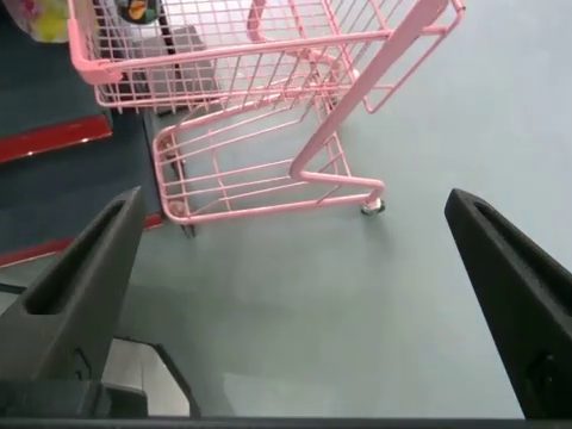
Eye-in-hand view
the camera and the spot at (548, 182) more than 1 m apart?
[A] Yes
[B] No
[A]
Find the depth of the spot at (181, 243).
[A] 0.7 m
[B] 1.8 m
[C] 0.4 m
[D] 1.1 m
[D]
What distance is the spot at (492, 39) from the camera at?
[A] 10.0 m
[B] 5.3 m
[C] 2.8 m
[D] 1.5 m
[D]
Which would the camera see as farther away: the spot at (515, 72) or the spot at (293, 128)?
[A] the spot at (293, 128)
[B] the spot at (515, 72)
[B]
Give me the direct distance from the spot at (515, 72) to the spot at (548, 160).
0.3 m
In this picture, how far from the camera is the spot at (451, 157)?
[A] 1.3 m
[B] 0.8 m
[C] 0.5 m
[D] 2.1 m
[A]
